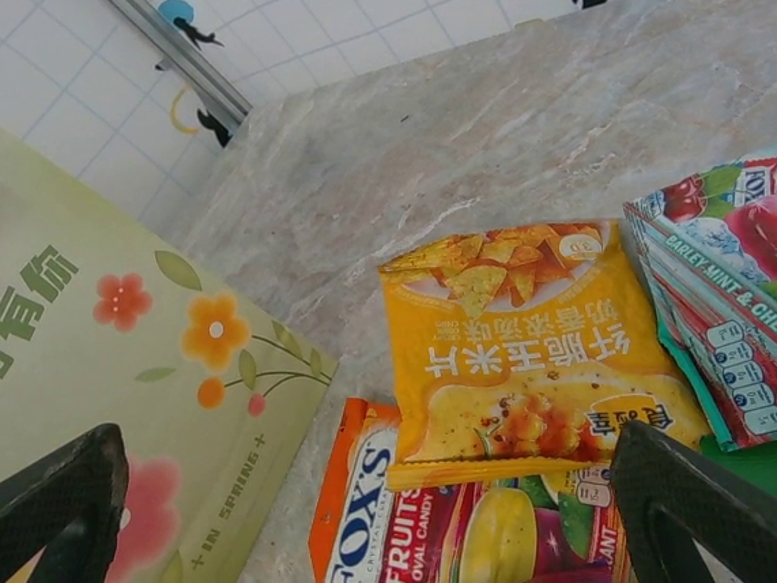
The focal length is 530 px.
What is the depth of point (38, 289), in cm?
23.3
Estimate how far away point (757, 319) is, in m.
0.200
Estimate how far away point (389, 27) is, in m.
0.581
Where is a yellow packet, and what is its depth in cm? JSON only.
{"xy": [530, 367], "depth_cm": 23.3}
